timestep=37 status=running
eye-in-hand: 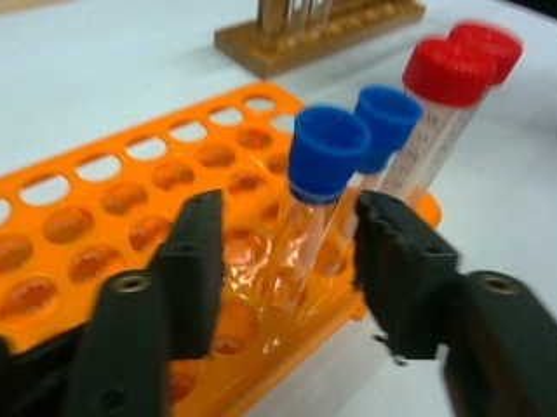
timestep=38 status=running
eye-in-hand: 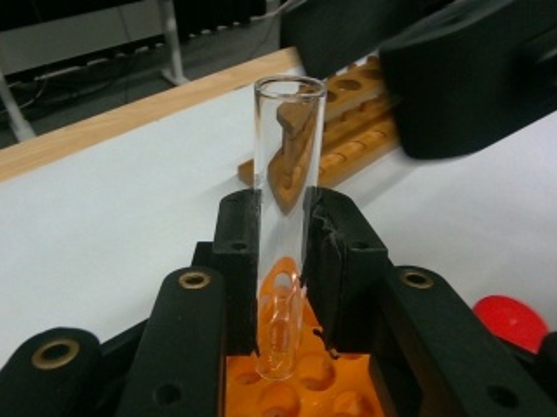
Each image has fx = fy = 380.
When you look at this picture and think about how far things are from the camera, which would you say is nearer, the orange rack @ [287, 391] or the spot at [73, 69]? The orange rack @ [287, 391].
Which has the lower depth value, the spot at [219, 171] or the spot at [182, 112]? The spot at [219, 171].
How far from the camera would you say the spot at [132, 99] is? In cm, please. About 176.9 centimetres.
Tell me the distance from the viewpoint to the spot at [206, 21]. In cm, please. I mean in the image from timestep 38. About 233.0 centimetres.
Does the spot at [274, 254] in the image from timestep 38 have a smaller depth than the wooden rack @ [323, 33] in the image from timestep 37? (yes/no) Yes.
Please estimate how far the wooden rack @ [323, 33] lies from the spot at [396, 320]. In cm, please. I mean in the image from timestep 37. About 32.2 centimetres.
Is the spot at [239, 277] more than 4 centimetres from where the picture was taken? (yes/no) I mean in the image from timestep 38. Yes.
